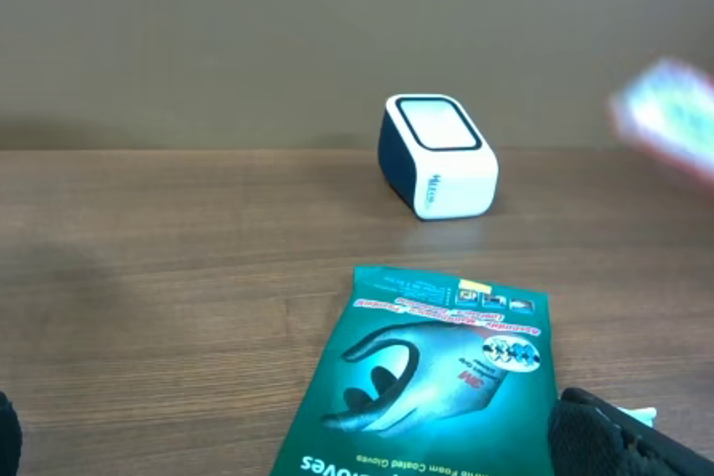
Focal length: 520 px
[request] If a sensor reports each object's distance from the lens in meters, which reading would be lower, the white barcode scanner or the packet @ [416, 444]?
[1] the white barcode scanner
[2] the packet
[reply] [2]
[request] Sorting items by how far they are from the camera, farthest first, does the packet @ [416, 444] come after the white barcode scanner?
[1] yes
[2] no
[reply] [1]
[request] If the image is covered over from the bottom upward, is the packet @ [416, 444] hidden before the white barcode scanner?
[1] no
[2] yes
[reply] [2]
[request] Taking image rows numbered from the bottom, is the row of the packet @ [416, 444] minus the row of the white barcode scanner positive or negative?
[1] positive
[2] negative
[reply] [2]
